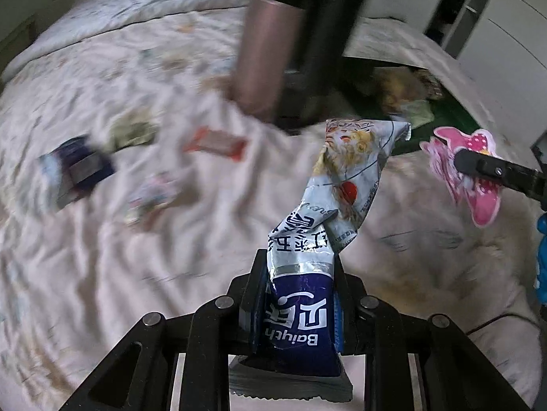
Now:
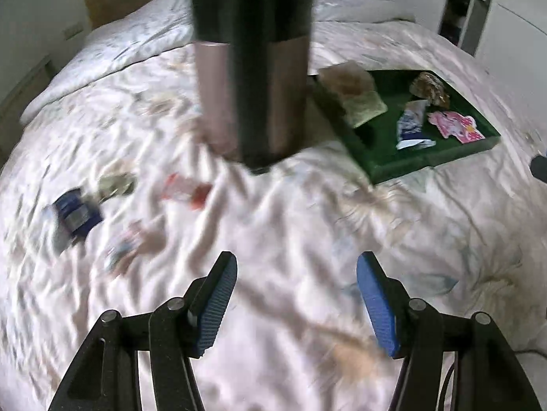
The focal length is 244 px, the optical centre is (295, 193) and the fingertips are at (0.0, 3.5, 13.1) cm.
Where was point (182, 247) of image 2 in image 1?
[221, 199]
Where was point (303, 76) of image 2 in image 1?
[339, 55]
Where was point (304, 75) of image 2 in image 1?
[340, 54]
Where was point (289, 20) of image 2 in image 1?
out of view
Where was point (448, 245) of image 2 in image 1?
[453, 212]
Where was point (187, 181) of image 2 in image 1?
[222, 134]
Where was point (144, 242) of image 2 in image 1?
[176, 194]
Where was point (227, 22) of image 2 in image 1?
out of view
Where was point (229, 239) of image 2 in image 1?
[272, 192]
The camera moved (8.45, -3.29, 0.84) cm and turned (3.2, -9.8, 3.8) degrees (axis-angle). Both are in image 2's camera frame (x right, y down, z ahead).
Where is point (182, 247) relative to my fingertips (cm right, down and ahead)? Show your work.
Match in image 1: (221, 199)
Lens distortion: too large to triangulate
Depth by eye ≈ 22.3 cm
Right of the camera ≈ -11.4 cm
Down from the camera ≈ 5.4 cm
From the fingertips = (right, down, depth) − fingertips = (-11.4, 5.4, 22.3) − (0.0, 3.5, 13.1) = (-11.4, 1.9, 9.2) cm
Between the fingers? no
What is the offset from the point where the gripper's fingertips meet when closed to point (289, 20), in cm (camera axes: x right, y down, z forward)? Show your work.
Match in image 1: out of view, so can't triangulate
Depth by eye ≈ 17.5 cm
Right of the camera ≈ -0.5 cm
Down from the camera ≈ -15.2 cm
From the fingertips = (right, down, depth) − fingertips = (-0.5, -15.2, 17.5) − (0.0, 3.5, 13.1) = (-0.5, -18.7, 4.4) cm
Between the fingers? no
